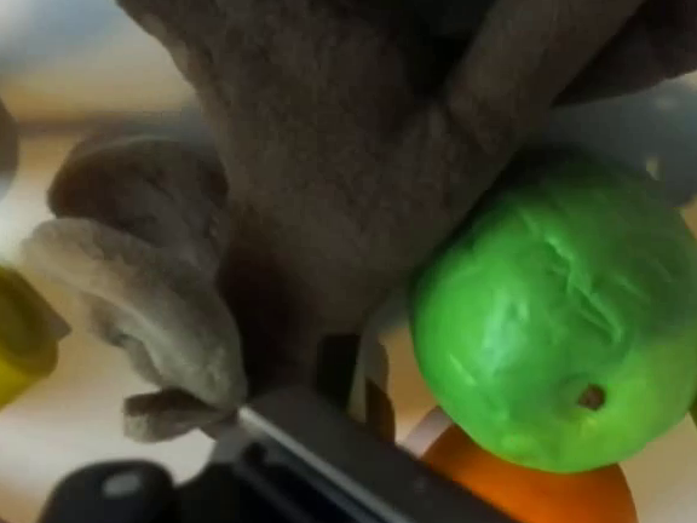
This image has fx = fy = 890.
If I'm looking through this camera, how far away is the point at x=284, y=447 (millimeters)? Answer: Around 114 millimeters.
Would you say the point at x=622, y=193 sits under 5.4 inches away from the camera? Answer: no
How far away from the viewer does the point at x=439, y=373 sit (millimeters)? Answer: Looks like 204 millimeters.
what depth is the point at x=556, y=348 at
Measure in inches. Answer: The camera is 7.4 inches from the point at x=556, y=348.
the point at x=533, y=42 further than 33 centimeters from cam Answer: no
